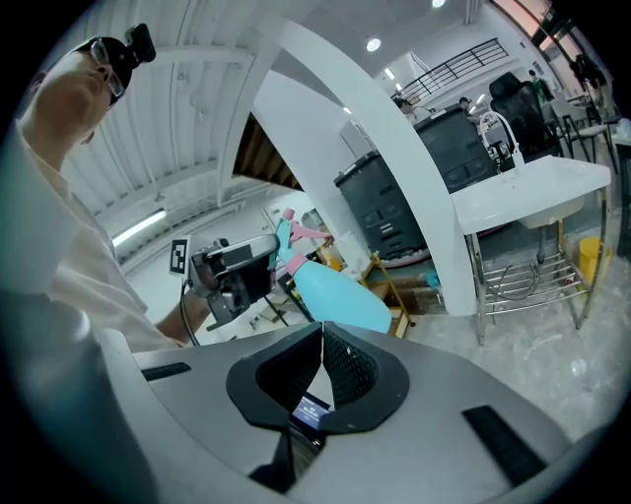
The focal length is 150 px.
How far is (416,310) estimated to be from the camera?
101.7 centimetres

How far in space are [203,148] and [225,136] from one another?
1.515ft

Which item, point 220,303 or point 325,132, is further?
point 325,132

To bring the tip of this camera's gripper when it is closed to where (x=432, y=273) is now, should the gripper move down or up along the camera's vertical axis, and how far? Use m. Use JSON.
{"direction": "down", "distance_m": 0.094}

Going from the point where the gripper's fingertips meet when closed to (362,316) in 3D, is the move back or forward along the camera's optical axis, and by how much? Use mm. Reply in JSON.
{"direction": "forward", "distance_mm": 62}

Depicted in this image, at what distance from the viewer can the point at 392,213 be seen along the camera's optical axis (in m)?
1.104

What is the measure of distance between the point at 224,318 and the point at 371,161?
4.122ft

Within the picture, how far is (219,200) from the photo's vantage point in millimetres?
2452

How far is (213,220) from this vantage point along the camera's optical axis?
2.992 m

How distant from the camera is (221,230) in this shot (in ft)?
10.194

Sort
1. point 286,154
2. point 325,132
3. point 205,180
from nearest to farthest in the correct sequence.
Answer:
point 286,154, point 325,132, point 205,180

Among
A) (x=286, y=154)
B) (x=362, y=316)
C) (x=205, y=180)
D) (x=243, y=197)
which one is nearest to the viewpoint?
(x=362, y=316)

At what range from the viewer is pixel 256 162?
2243 mm

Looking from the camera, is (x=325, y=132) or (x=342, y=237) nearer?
(x=342, y=237)

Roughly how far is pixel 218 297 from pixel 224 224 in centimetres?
377.9

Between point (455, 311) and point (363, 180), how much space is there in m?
1.206

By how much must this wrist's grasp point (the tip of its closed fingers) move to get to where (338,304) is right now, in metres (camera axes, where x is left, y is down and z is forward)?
(-0.026, 0.011, 0.065)

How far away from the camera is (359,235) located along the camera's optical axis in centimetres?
147.8

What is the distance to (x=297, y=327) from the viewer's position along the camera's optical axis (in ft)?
0.308

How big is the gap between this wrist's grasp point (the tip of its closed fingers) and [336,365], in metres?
0.036

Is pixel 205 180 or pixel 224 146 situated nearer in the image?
pixel 224 146

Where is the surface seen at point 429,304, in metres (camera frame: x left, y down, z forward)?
(-0.773, 0.391, 0.913)

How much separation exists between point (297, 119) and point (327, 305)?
2.059m

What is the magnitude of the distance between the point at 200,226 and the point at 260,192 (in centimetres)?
165.7

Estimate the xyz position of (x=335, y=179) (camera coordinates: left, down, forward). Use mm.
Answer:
(-111, -622, 1215)

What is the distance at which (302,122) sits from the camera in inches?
56.91

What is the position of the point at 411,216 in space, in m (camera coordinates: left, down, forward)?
(-0.682, -0.270, 1.031)
